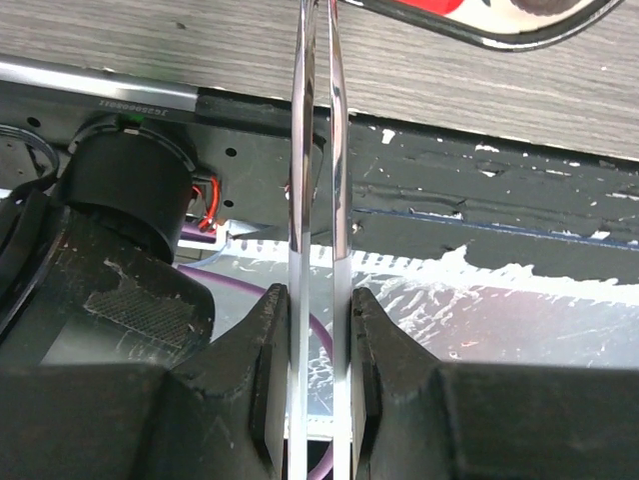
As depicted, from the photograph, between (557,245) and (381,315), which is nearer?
(381,315)

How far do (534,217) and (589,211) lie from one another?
0.115 ft

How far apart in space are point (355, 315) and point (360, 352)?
24 mm

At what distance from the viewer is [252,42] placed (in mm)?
200

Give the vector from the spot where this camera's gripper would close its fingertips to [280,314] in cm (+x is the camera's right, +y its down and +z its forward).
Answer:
(-0.9, 0.1, -3.4)

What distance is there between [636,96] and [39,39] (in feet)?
0.962

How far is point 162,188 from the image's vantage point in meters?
0.208

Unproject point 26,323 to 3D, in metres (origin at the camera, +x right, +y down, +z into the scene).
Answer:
(-0.087, 0.025, 0.127)

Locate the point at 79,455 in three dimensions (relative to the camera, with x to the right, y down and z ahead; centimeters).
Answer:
(-1.7, 1.5, 3.0)

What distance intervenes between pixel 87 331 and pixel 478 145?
0.212m

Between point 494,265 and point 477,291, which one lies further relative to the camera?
point 477,291

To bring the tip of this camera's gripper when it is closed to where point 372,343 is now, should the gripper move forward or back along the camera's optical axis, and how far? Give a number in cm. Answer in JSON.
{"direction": "back", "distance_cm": 5.6}

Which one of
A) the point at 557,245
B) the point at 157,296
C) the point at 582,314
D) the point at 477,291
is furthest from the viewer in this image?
the point at 582,314

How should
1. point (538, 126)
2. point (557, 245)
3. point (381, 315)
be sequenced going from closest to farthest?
1. point (381, 315)
2. point (538, 126)
3. point (557, 245)

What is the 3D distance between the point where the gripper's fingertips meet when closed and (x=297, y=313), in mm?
20

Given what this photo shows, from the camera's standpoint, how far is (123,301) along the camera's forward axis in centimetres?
14.6

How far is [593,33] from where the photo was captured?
194 mm

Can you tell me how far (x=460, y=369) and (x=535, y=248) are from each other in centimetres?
30.7

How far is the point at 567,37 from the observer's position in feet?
0.582

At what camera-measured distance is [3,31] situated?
0.197 meters

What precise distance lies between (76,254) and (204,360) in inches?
3.14

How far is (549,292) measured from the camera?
1.148ft

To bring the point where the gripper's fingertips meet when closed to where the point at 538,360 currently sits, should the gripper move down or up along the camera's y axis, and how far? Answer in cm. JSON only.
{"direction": "down", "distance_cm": 10.8}

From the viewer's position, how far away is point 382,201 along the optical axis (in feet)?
0.910

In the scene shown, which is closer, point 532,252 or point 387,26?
point 387,26

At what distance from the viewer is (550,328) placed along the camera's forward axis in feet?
1.302

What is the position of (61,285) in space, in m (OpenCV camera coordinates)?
(-0.080, 0.014, 0.133)
